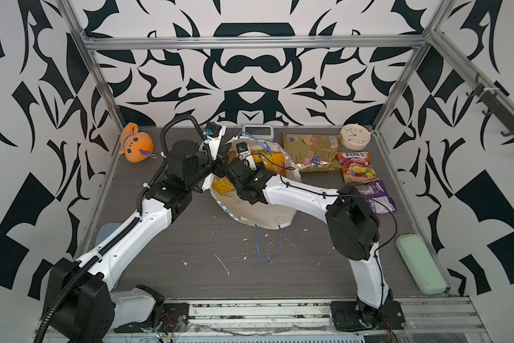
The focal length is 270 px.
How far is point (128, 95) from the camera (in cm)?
115.0
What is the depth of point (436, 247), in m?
0.92
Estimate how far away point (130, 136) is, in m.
1.08
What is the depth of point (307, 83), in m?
1.11
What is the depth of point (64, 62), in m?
0.89
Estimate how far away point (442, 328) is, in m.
0.73
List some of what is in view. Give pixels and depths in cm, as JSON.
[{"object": "Fox's fruits candy packet", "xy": [356, 167], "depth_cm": 105.5}, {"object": "aluminium base rail", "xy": [210, 328], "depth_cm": 73.9}, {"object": "orange plush toy", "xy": [141, 146], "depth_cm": 105.0}, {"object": "pink round timer clock", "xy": [355, 137], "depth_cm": 116.7}]
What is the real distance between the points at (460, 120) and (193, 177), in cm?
81.7
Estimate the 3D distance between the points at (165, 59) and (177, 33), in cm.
11.7
